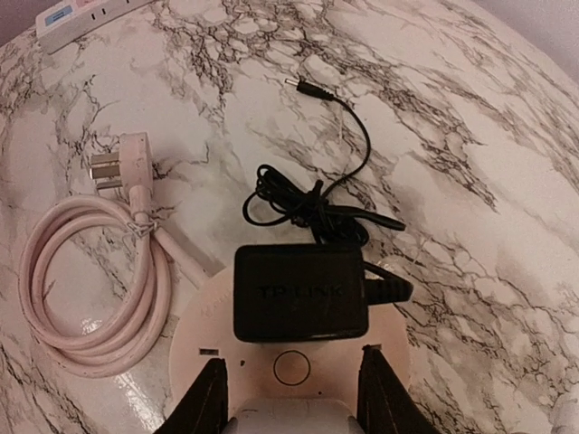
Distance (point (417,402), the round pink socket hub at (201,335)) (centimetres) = 11.3
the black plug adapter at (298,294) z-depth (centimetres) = 8.3
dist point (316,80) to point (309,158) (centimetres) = 7.5
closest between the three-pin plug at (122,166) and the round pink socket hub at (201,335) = round pink socket hub
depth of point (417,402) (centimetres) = 13.0
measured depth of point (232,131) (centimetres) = 19.6
